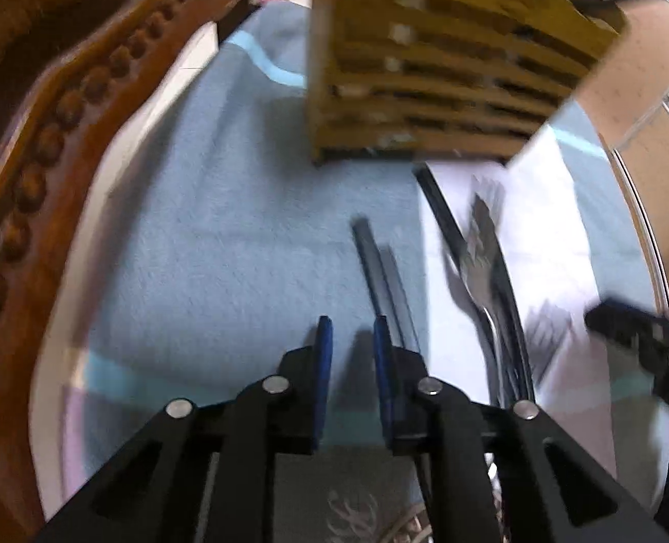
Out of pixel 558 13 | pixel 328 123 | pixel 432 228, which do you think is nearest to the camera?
pixel 558 13

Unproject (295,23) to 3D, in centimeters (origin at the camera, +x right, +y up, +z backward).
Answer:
(-3.7, 20.7, -20.5)

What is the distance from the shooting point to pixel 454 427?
65mm

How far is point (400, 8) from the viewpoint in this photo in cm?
7.1

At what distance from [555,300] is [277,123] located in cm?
20.8

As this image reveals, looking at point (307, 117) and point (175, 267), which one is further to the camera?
point (307, 117)

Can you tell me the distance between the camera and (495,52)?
0.09 m

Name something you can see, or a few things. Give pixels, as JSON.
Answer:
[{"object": "carved wooden chair", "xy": [43, 135]}]

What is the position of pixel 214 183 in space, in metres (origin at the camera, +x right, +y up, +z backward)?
(-0.065, 0.046, -0.157)

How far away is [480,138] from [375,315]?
0.11 meters

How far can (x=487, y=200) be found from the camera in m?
0.18

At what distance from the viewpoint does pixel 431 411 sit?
7.5 centimetres

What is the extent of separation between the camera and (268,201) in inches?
6.40

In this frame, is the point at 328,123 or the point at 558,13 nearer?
the point at 558,13

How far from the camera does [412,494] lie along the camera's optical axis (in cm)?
11.9

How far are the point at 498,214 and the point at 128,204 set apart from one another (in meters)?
0.21

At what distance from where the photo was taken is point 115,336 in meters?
0.12

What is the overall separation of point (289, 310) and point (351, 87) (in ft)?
0.33
